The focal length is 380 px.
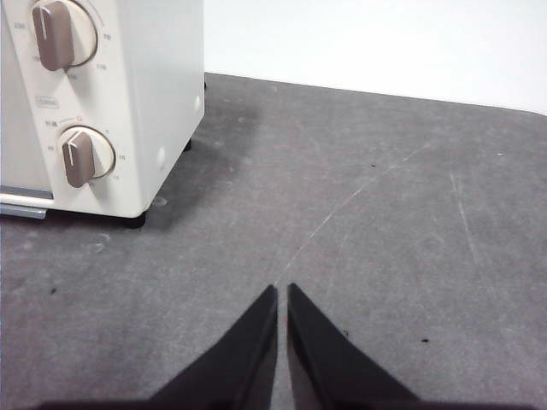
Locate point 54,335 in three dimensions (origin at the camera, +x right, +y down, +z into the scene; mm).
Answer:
(-134, 78, 229)

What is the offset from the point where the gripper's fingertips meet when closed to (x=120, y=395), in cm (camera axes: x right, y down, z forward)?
(-8.5, 7.2, 8.2)

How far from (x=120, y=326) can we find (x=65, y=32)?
6.75 inches

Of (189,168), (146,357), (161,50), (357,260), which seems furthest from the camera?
(189,168)

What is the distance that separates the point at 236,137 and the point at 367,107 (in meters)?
0.26

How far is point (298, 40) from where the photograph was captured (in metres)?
0.66

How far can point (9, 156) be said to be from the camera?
26.4 cm

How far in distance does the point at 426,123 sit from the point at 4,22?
1.782 feet

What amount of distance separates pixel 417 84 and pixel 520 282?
469mm

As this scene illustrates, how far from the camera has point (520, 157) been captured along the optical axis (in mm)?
530

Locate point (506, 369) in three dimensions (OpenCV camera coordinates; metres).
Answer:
(0.143, 0.105, 0.245)

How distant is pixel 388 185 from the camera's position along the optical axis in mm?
424

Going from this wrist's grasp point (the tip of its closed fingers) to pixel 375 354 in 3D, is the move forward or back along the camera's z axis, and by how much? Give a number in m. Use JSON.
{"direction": "forward", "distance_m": 0.120}

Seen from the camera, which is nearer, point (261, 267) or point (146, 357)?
point (146, 357)

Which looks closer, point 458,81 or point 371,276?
point 371,276

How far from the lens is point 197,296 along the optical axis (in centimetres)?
26.6

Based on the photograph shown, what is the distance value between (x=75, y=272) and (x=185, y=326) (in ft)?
0.30

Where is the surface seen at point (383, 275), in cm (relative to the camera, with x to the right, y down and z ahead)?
(8.1, 5.7, 30.5)

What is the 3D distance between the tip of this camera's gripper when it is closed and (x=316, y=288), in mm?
167

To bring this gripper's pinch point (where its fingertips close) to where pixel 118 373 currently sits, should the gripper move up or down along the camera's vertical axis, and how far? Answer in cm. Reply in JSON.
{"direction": "down", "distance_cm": 6.5}

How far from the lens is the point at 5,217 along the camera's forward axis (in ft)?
1.01

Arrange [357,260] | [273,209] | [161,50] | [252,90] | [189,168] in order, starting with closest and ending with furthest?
[161,50] < [357,260] < [273,209] < [189,168] < [252,90]

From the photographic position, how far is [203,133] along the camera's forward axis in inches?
18.94

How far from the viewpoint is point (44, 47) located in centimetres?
20.0

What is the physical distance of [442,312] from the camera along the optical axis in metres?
0.28

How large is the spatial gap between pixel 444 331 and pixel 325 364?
0.734 feet
